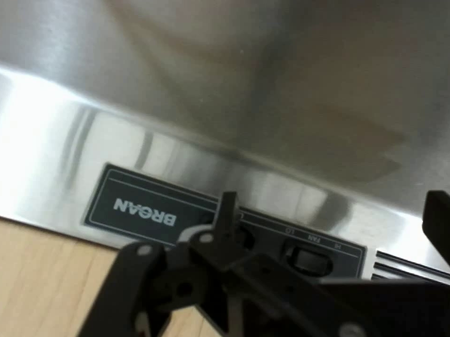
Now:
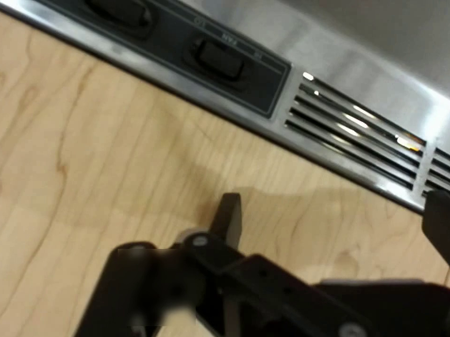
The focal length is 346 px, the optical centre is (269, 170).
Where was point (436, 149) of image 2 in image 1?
out of view
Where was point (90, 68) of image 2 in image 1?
hidden
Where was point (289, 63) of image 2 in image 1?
[363, 246]
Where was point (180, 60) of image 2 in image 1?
hidden
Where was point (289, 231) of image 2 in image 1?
out of view
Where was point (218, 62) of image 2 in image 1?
[309, 264]
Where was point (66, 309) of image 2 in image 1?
out of view
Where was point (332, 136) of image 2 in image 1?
hidden
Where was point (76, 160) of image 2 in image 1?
out of view
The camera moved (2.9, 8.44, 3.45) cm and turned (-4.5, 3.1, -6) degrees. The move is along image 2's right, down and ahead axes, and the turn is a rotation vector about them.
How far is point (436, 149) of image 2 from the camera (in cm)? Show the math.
Match in image 1: out of view, so can't triangulate
Depth ~ 19.6 cm
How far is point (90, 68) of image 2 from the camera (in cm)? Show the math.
Match in image 1: hidden, so can't triangulate
Depth ~ 14.1 cm
